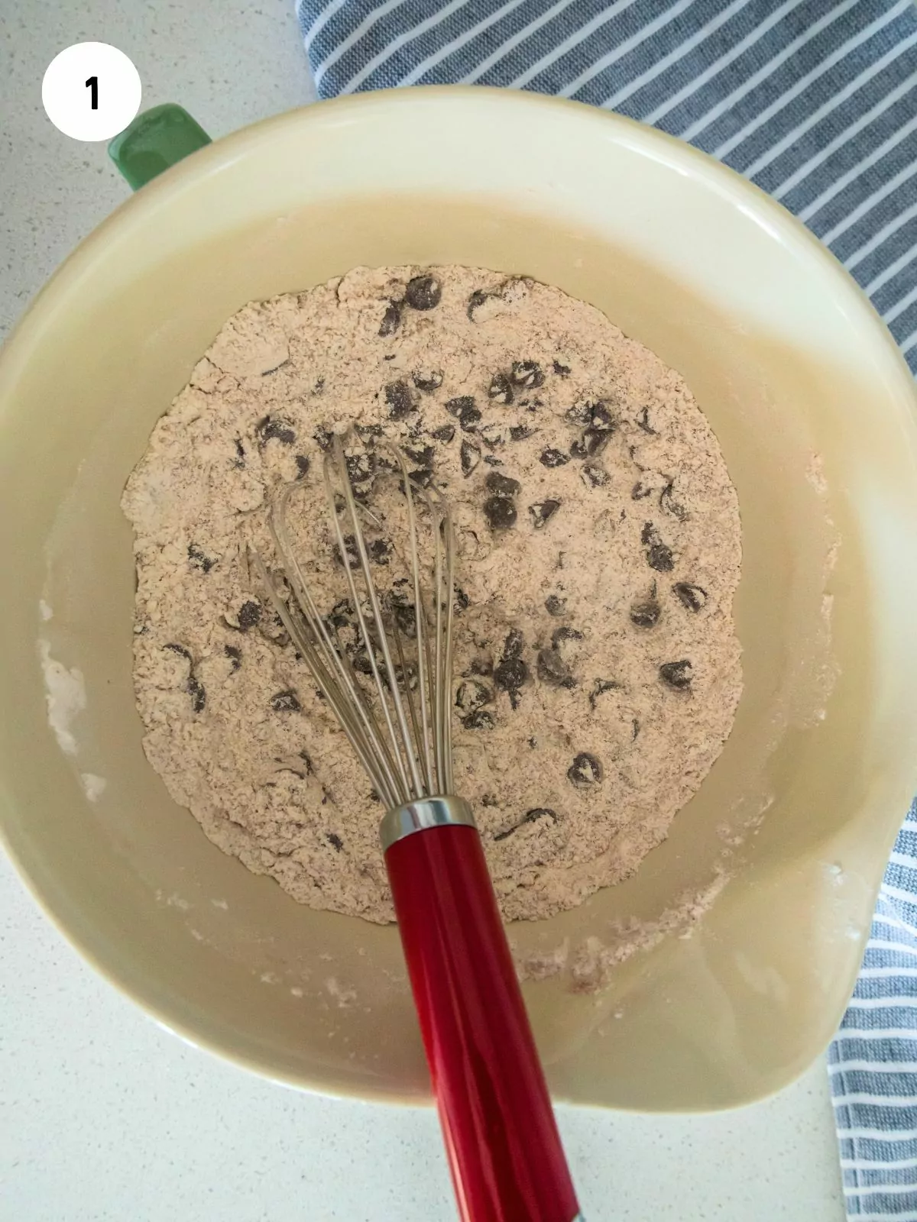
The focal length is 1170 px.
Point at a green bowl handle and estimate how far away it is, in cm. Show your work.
Position in the image: (156, 143)
Opposite edges: (116, 165), (193, 120)
Size in the image = √((193 − 116)² + (165 − 120)²) = 89 px
True size ≈ 2.5 cm
Depth = focal length × true size ÷ size in the image = 1170 × 2.5 ÷ 89 = 32.9 cm
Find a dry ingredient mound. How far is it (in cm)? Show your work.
Position in the image: (529, 580)
Opposite edges: (231, 321), (657, 843)
Size in the image = √((657 − 231)² + (843 − 321)²) = 674 px
True size ≈ 22.9 cm
Depth = focal length × true size ÷ size in the image = 1170 × 22.9 ÷ 674 = 39.8 cm
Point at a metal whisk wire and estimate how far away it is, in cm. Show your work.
Position in the image: (330, 665)
Opposite edges: (334, 441), (415, 797)
Size in the image = √((415 − 334)² + (797 − 441)²) = 365 px
True size ≈ 11.9 cm
Depth = focal length × true size ÷ size in the image = 1170 × 11.9 ÷ 365 = 38.1 cm
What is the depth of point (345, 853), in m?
0.39
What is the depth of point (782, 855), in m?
0.38
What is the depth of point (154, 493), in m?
0.38
